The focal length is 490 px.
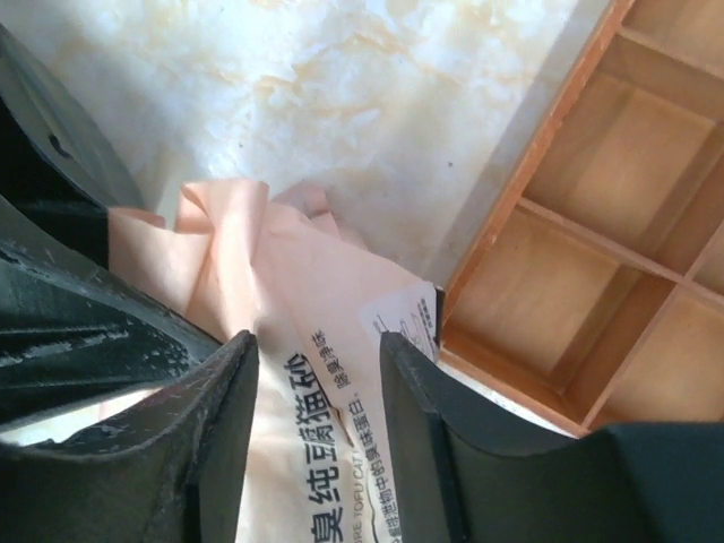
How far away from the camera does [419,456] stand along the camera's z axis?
3.86 inches

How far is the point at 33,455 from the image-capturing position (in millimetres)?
39

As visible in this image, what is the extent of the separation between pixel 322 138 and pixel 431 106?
0.067 m

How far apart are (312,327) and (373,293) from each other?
0.033 meters

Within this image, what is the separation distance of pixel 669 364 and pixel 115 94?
0.379 meters

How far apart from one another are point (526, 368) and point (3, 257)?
258mm

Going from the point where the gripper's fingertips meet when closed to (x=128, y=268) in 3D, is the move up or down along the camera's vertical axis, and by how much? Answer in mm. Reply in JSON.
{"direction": "up", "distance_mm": 22}

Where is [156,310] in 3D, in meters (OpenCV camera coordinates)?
(-0.061, 0.012, 0.142)

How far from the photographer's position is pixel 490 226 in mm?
239

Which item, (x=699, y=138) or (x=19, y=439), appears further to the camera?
(x=19, y=439)

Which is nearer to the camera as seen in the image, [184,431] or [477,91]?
[184,431]

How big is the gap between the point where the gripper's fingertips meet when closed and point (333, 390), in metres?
0.023

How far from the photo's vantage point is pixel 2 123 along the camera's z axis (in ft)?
0.429

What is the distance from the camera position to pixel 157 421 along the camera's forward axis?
0.258 feet

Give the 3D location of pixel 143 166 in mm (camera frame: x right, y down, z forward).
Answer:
(-149, -71, 323)

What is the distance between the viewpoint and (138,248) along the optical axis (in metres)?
0.154

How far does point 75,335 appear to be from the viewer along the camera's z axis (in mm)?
136

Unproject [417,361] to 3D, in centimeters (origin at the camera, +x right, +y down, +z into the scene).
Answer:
(1.3, 2.1, 11.6)

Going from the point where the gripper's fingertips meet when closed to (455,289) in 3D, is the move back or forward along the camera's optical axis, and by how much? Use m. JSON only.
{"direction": "forward", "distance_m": 0.098}

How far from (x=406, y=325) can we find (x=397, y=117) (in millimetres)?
146

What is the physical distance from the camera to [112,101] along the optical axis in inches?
12.73

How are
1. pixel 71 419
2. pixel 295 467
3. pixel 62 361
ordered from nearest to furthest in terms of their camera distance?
pixel 62 361, pixel 295 467, pixel 71 419

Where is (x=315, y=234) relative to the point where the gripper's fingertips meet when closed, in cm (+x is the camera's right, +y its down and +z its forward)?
(-0.4, -3.4, 2.4)

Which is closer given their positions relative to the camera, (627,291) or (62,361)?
(62,361)

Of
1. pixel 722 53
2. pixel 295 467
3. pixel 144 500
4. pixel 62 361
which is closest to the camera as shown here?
pixel 144 500

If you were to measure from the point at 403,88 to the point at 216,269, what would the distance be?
7.32 inches

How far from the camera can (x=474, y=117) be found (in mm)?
282
